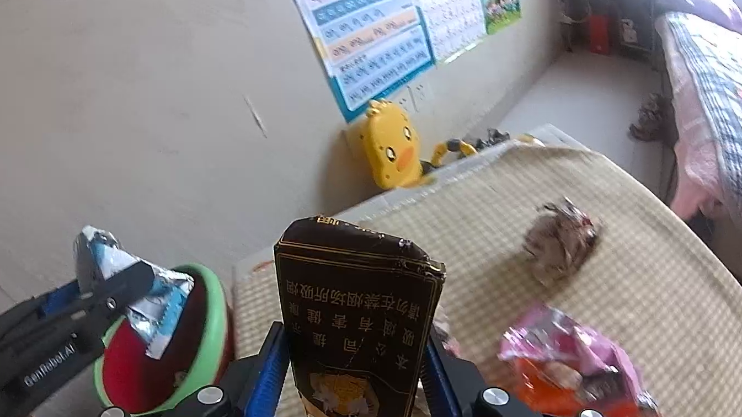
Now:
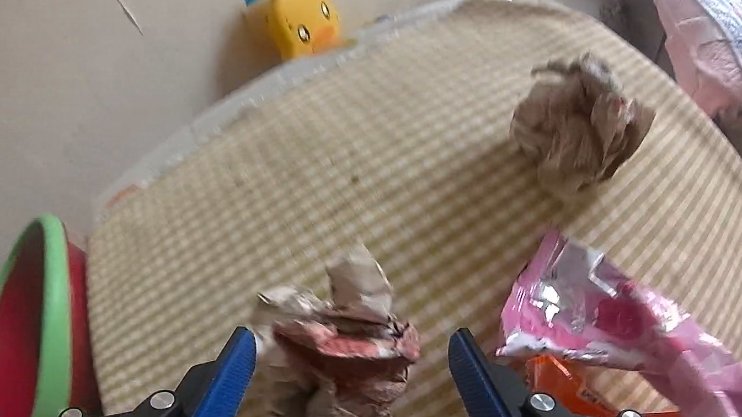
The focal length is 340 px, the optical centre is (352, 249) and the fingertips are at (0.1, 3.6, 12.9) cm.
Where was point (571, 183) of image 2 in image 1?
[551, 275]
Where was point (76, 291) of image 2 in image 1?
[228, 323]
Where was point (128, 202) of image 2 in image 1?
[271, 269]
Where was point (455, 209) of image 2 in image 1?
[486, 291]
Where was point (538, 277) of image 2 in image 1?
[525, 326]
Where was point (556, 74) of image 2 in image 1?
[546, 213]
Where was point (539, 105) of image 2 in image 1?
[537, 231]
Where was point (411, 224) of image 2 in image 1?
[461, 298]
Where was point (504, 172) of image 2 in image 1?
[516, 271]
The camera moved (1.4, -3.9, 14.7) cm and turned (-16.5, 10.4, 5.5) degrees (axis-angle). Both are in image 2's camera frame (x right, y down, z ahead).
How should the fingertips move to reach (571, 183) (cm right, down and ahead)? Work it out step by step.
Match in image 1: (551, 275)
Lens distortion: large, but it has little effect on this depth
With the camera's turn undone = (551, 275) rotated by (16.5, -10.4, -5.5) degrees = (476, 162)
Shift in x = 476 - 571 = -95 px
Pixels from centre = 476 - 352 = 124 px
Depth = (focal length * move right - pixels from centre * move ahead) / shift = (340 * 1.4 - 124 * 14.7) / (-95) = (476 - 1822.8) / (-95) = -1346.8 / (-95) = 14.2 cm
Right of the camera ~ 11.0 cm
Down from the camera ~ -3.3 cm
Offset = (right, down, depth) - fingertips = (11.0, -3.3, 14.2) - (0.1, 3.6, 12.9) = (10.9, -6.9, 1.3) cm
Is that point where the fingertips would close? no
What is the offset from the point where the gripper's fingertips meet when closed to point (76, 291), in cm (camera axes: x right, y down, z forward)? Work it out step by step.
Match in image 1: (228, 323)
Lens distortion: too large to triangulate
Depth by eye ~ 20.6 cm
Right of the camera ~ -22.3 cm
Down from the camera ~ 3.4 cm
Offset = (right, down, depth) - fingertips = (-22.3, 3.4, 20.6) - (0.1, 3.6, 12.9) = (-22.4, -0.2, 7.7) cm
Is that point where the fingertips would close? no
